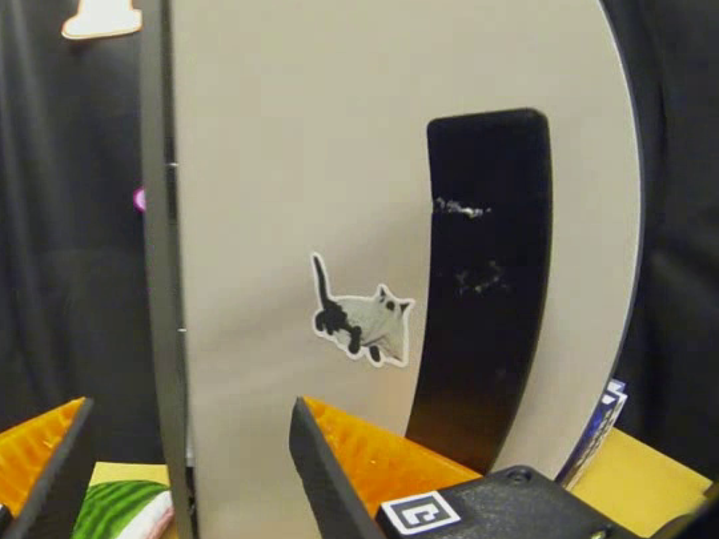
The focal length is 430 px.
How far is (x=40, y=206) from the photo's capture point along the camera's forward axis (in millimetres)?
479

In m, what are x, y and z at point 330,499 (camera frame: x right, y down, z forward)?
(-0.001, 0.065, 0.093)

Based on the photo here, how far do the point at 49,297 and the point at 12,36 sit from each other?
48.3 cm

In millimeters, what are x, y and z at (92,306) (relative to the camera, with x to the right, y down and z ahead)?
(-401, 77, 559)

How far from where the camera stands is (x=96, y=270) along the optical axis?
547mm

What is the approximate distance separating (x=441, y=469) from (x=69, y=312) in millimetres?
639

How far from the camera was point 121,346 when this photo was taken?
601 mm

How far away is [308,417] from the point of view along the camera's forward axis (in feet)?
0.417

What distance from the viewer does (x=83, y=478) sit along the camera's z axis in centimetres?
9.6

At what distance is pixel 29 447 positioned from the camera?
0.082 meters

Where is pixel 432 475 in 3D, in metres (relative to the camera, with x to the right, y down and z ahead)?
(0.024, 0.060, 0.099)

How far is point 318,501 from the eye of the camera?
101 mm

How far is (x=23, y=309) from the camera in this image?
1.596 feet

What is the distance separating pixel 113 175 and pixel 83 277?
0.616 ft

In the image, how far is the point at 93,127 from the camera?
0.487 metres
